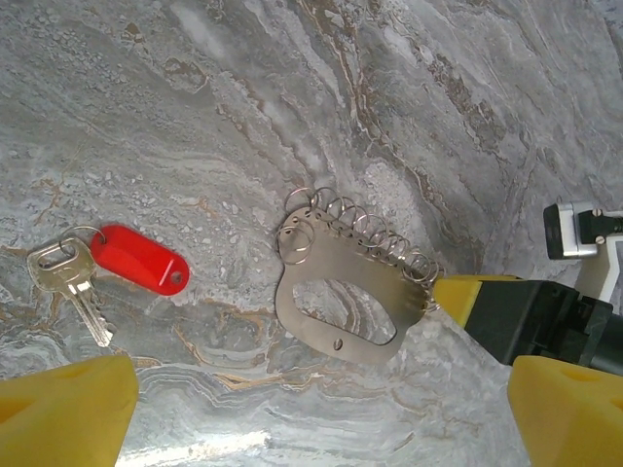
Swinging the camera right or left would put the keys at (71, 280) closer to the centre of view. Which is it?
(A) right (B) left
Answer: (B) left
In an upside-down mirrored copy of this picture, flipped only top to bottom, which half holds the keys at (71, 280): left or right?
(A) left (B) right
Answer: (A) left
